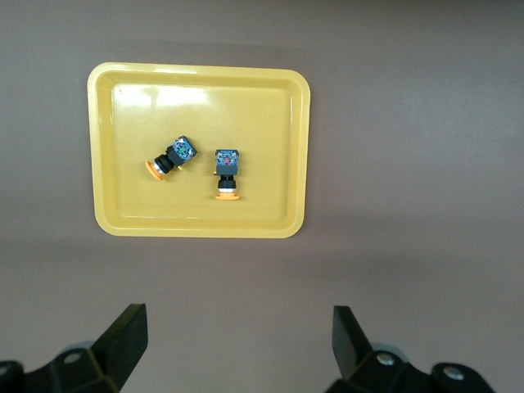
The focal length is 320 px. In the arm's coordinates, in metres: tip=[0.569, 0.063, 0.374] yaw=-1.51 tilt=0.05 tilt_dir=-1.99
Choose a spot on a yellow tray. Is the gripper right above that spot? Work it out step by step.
Yellow tray: pixel (251, 110)
Going straight down, the gripper lands at: (246, 202)
Gap right in the picture ≈ 0.013 m
Gap up in the picture ≈ 0.150 m
Picture right, in the arm's axes = (cos(yaw), sin(yaw)) = (cos(-1.51), sin(-1.51)) = (0.061, -0.998)
Picture up, in the arm's axes = (-sin(yaw), cos(yaw)) = (0.998, 0.061)
Move = gap right * picture right + gap up * picture up = 0.013 * (0.061, -0.998) + 0.150 * (0.998, 0.061) = (0.150, -0.004) m
Target = tip + move = (0.569, 0.063) + (0.150, -0.004) = (0.719, 0.059) m
Length of the move = sqrt(0.150^2 + (-0.004)^2) = 0.150 m
Lined up (within 0.02 m)? 0.150 >= 0.02, so no
